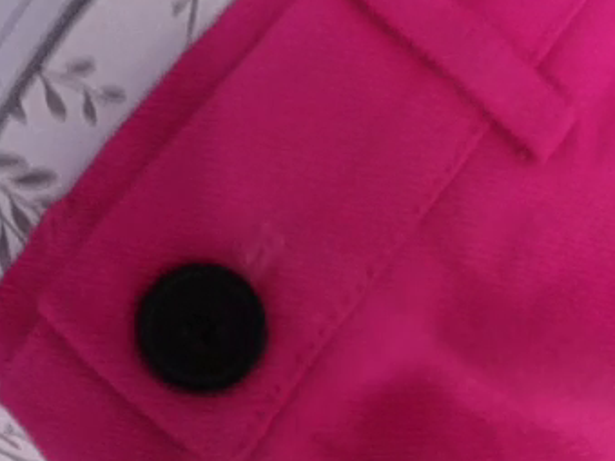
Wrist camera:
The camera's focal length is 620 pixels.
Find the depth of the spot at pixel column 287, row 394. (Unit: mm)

106mm

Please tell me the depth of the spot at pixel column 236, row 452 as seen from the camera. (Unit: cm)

10.6cm

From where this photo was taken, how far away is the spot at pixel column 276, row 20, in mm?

103mm

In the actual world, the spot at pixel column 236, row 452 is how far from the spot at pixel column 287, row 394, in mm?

14mm

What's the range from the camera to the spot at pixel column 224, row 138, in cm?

10.4cm

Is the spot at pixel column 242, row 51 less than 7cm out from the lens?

no

